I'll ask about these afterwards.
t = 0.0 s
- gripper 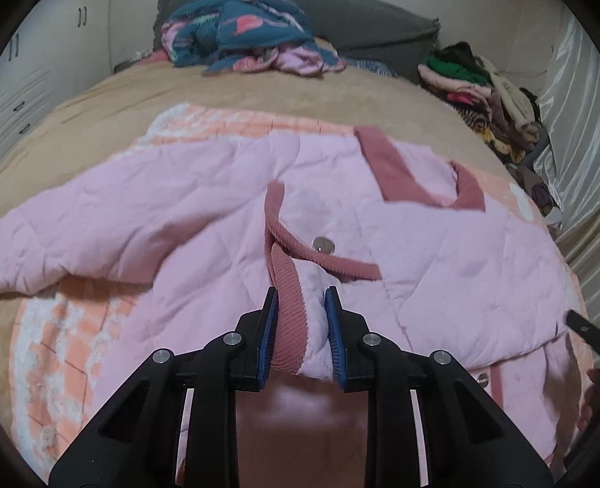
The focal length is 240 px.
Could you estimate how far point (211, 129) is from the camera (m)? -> 0.33 m
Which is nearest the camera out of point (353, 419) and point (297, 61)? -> point (353, 419)
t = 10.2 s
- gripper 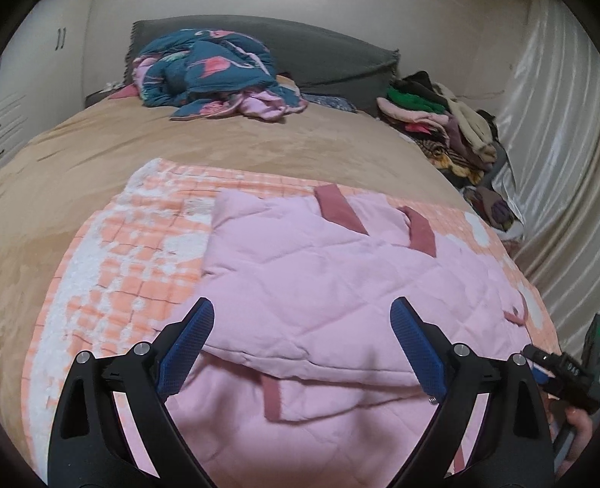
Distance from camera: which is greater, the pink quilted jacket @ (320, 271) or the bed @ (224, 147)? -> the bed
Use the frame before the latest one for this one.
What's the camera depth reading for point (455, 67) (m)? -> 0.91 m
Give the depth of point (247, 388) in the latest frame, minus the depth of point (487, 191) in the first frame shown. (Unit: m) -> -0.24 m
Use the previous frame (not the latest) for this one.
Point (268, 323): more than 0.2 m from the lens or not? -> no
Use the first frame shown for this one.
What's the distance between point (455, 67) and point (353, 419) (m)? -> 1.75 m
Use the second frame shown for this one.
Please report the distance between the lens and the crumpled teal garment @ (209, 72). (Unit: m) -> 0.67 m
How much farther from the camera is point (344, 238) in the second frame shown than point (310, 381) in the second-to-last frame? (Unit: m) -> 0.13 m
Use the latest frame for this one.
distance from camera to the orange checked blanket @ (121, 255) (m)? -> 0.24 m
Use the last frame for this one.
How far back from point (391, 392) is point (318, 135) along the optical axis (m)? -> 0.62 m
